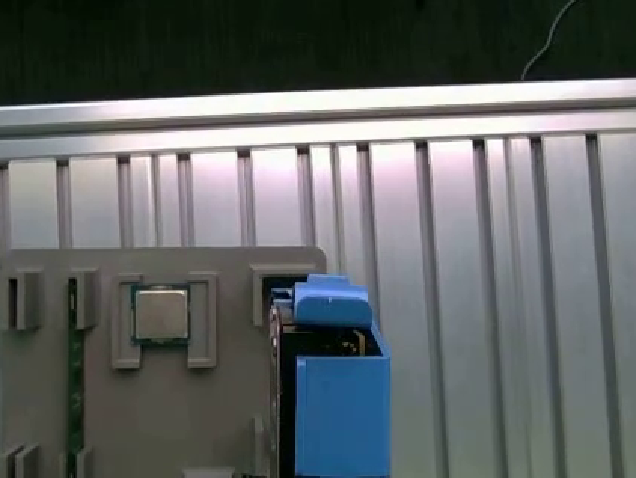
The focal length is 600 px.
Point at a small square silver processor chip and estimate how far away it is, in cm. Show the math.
Pixel: (160, 308)
Opposite edges: (133, 315), (189, 315)
Size in the image = 189 - 133 = 56 px
Physical size ≈ 3.4 cm
Distance from the camera = focal length × physical size / size in the image = 600 × 3.4 / 56 = 36.4 cm
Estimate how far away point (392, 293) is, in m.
0.393
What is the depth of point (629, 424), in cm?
39.5
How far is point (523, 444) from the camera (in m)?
0.392
